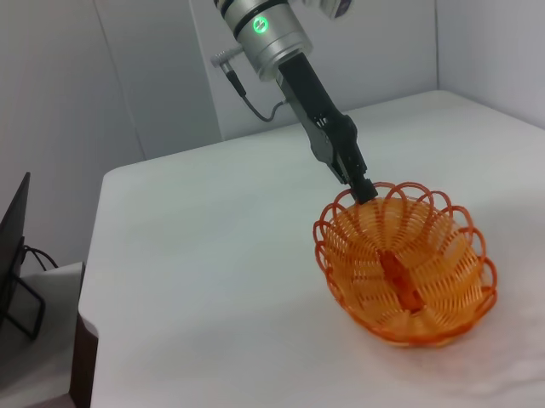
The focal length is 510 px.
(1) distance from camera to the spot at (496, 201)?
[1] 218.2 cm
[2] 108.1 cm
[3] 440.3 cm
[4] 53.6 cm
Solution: 4
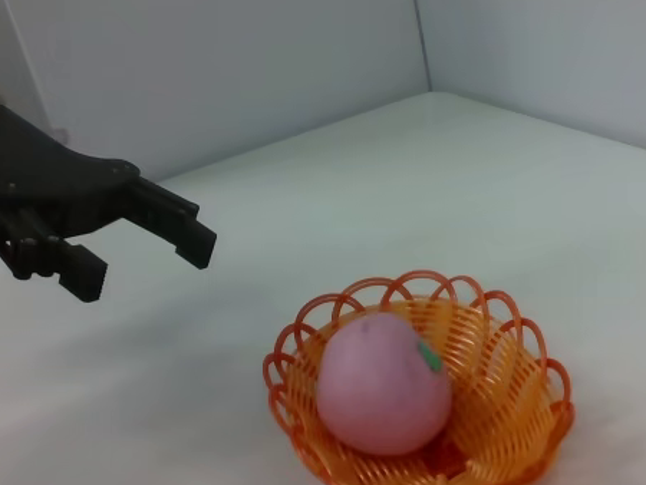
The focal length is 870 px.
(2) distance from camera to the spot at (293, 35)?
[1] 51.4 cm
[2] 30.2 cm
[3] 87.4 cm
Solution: 3
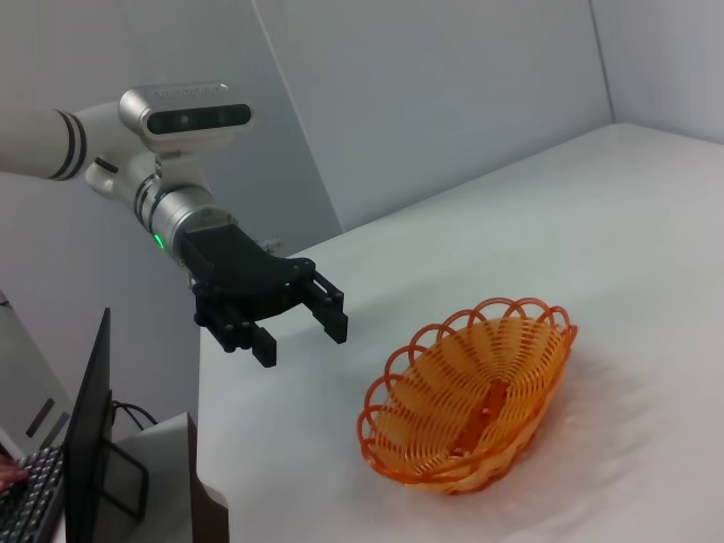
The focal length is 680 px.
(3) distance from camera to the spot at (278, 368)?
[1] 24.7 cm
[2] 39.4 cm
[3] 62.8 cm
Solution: 3
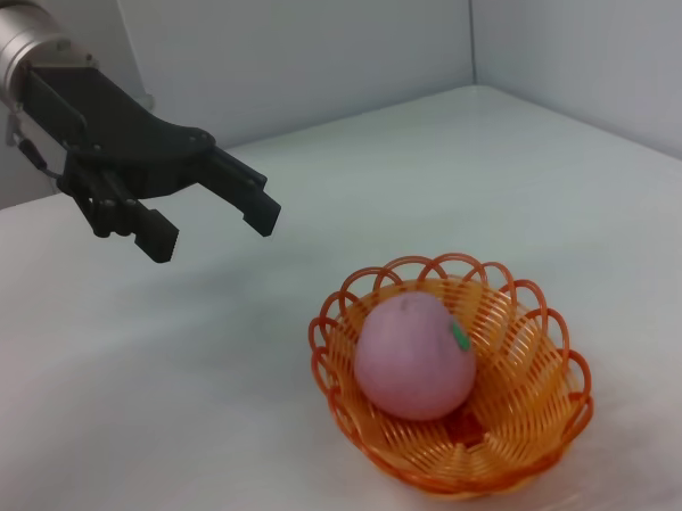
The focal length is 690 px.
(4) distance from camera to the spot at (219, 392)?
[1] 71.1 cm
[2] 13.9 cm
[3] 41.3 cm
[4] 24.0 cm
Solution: 3
